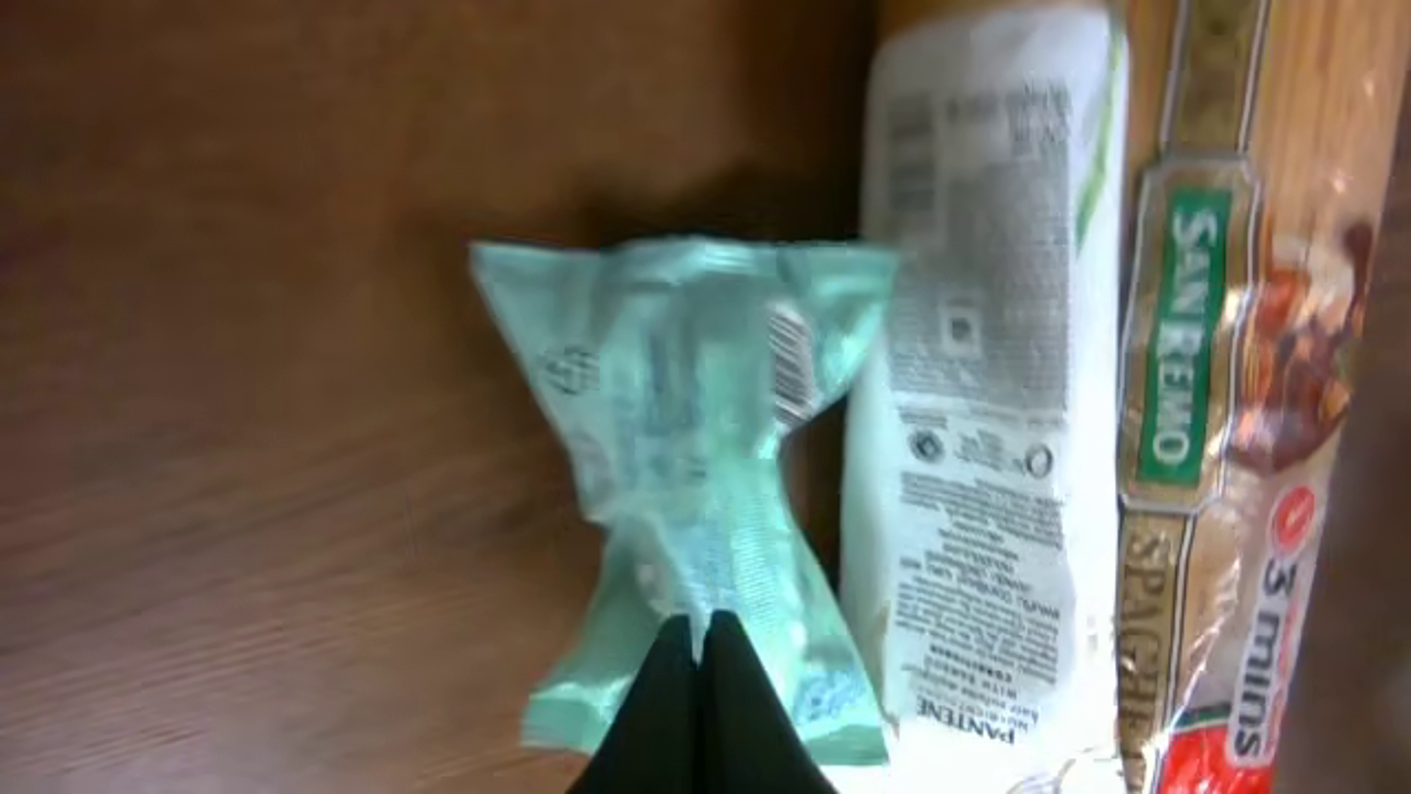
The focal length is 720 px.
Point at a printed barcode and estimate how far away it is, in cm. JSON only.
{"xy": [790, 340], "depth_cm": 13.8}
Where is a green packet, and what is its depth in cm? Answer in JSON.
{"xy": [688, 340], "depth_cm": 13.4}
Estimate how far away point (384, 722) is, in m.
0.180
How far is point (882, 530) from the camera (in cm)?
17.0
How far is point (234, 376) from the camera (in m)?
0.165
